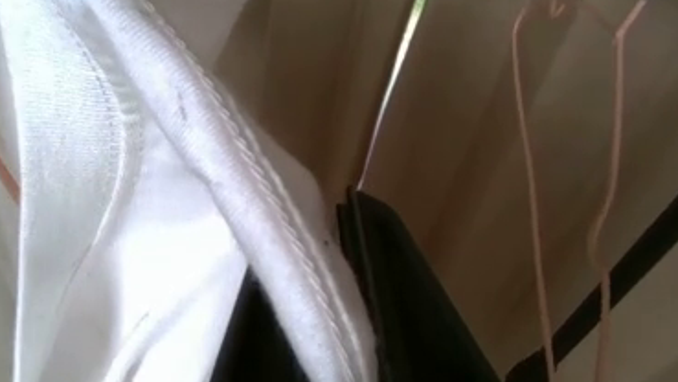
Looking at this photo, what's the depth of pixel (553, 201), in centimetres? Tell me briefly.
It's roughly 77.7 cm from the lens.
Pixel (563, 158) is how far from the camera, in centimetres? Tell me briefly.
The camera is 73.5 cm from pixel (563, 158).
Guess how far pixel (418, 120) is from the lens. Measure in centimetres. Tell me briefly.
86.2 cm from the camera.
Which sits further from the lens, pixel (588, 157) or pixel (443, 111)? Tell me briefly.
I'd go with pixel (443, 111).
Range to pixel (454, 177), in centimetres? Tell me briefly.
The camera is 92.4 cm from pixel (454, 177).
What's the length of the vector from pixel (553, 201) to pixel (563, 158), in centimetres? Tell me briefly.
Around 6.6 cm, point to point.
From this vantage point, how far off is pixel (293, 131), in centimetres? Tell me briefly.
The camera is 108.6 cm from pixel (293, 131).
